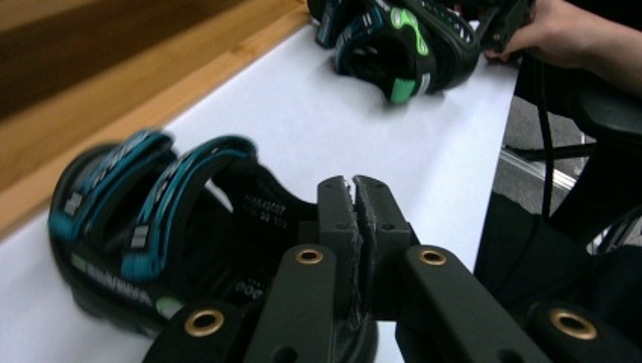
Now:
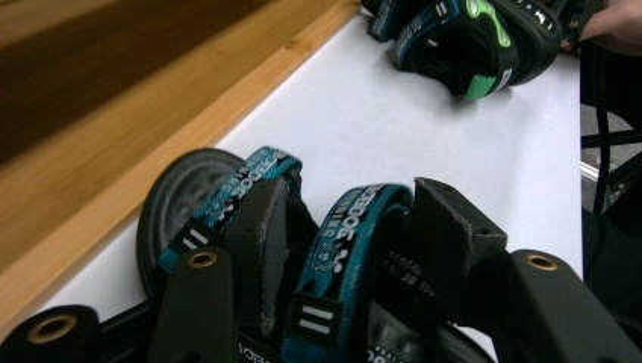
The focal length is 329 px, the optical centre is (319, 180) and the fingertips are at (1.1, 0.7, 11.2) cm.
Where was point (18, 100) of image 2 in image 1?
out of view
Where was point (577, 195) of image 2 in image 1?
[488, 191]
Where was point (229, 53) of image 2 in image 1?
[177, 56]
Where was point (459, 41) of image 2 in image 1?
[393, 49]
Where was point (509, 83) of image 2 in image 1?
[435, 88]
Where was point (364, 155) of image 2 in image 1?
[289, 148]
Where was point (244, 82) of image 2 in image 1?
[186, 81]
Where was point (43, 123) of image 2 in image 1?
out of view
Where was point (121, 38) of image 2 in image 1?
[77, 40]
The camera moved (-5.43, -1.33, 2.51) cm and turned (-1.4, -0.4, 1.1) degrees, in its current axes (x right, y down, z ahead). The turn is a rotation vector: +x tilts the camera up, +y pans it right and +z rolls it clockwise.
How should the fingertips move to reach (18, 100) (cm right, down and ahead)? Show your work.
Same point in image 1: out of view, so can't triangulate
Depth by eye ≈ 20.3 cm
Right of the camera = (x - centre x) · depth / focal length = (18 - 319) · 20.3 / 329 = -18.6 cm
Down from the camera = (y - centre y) · depth / focal length = (100 - 180) · 20.3 / 329 = -4.9 cm
Offset = (right, down, depth) - fingertips = (-18.6, -4.9, 20.3) - (1.1, 0.7, 11.2) = (-19.7, -5.6, 9.1) cm
Between the fingers? no
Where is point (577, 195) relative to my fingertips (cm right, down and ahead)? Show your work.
Same point in image 1: (488, 191)
Lens distortion: small
Without the rotation = (488, 191) rotated by (1.4, 0.4, -1.1) degrees = (491, 180)
Shift in x = 491 - 577 = -86 px
Pixels from centre = 491 - 319 = 172 px
Depth = (focal length · move right - pixels from centre · move ahead) / shift = (329 · (-5.43) - 172 · 2.51) / (-86) = (-1786.47 - 431.72) / (-86) = -2218.19 / (-86) = 25.8 cm
Right of the camera ≈ 20.5 cm
Down from the camera ≈ 1.2 cm
Offset = (right, down, depth) - fingertips = (20.5, 1.2, 25.8) - (1.1, 0.7, 11.2) = (19.4, 0.5, 14.6) cm
Between the fingers? no
